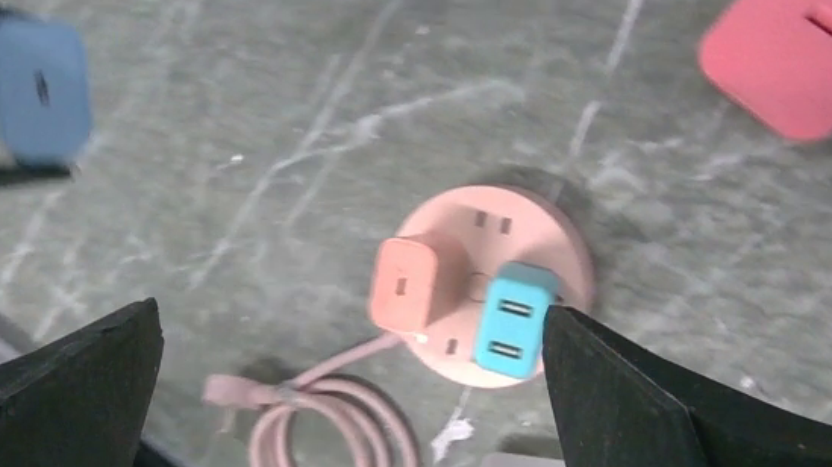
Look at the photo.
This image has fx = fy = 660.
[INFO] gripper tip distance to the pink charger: 235 millimeters.
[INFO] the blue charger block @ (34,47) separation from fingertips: 138 millimeters.
